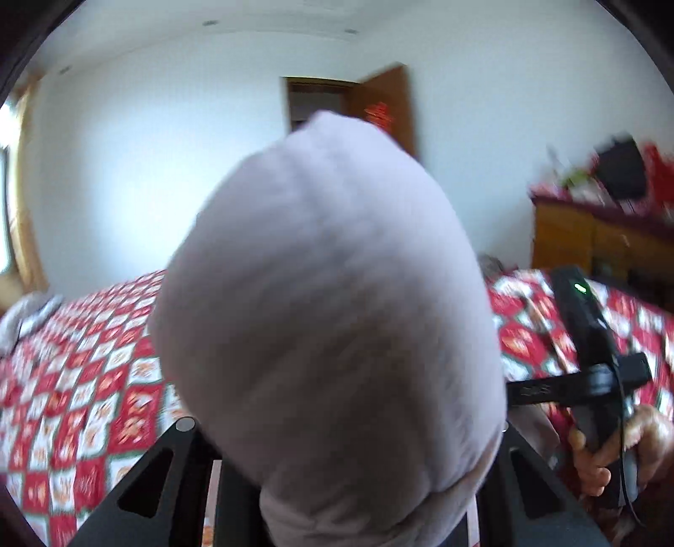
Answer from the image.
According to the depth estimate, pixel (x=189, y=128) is 1.57 m from the camera.
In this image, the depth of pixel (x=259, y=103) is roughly 1.80 m.
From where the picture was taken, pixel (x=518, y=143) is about 1.17 m away.
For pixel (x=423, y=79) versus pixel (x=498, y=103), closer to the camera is pixel (x=498, y=103).
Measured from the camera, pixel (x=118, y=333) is 0.50 m away.
